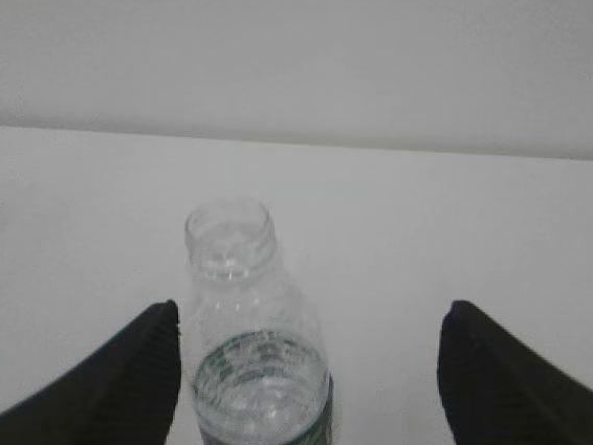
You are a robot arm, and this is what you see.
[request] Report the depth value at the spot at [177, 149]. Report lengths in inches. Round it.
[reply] About 21 in.
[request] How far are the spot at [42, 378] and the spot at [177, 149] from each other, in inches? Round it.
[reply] About 11 in.
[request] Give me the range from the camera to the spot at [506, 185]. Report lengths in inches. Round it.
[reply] About 18 in.
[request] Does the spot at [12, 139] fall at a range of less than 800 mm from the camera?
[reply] Yep.
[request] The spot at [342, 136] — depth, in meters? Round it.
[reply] About 0.54 m.
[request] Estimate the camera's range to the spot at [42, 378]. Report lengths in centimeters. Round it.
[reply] About 33 cm.
